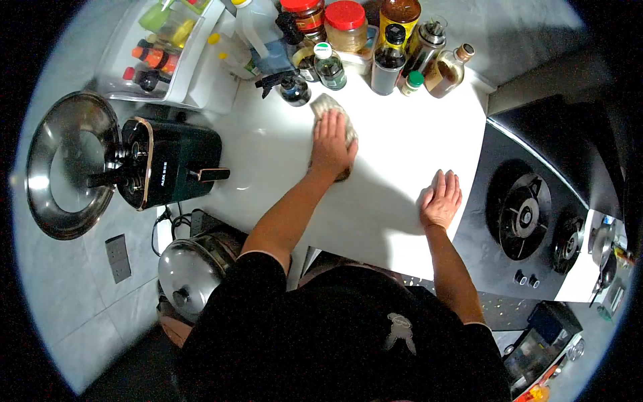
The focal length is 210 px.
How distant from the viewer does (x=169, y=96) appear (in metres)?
0.290

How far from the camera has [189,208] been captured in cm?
59.7

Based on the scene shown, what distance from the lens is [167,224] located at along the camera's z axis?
613mm

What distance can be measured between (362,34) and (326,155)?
29.0 centimetres

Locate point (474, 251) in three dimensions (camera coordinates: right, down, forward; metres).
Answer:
(0.431, 0.135, 0.481)

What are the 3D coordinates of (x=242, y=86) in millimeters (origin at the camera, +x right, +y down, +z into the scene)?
(-249, -345, 491)

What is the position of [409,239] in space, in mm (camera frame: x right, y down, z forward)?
(223, 93, 528)

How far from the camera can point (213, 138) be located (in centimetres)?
50.4

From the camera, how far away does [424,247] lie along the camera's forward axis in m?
0.529

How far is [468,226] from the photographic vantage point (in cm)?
48.0

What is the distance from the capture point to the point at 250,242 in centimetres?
35.1

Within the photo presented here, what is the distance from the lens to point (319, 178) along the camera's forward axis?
0.456 m

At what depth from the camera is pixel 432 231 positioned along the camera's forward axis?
0.420 m
